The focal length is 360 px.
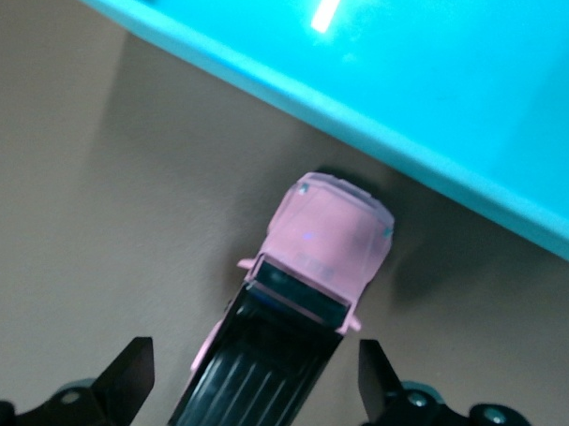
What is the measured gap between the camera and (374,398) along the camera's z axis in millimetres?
123

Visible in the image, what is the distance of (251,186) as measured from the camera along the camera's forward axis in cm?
14.5

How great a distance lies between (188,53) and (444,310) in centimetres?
13.0

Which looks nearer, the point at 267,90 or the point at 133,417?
the point at 267,90

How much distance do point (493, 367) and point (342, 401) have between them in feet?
0.20

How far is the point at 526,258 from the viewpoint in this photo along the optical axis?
0.13m

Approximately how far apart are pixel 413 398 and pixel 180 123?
12.7cm

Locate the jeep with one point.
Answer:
(324, 242)

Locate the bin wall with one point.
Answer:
(432, 92)

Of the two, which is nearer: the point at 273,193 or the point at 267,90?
the point at 267,90

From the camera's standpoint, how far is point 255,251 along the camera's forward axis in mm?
147

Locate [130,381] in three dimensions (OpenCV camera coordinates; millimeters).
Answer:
(-55, 60, 128)

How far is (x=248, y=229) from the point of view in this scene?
14.7 centimetres

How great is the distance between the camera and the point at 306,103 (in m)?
0.09

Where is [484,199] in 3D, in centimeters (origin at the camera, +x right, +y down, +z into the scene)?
(5.2, -0.3, 9.5)

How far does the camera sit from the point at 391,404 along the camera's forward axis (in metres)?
0.11

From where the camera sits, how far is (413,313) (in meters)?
0.14

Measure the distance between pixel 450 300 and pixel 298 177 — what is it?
0.07 meters

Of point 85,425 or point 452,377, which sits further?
point 452,377
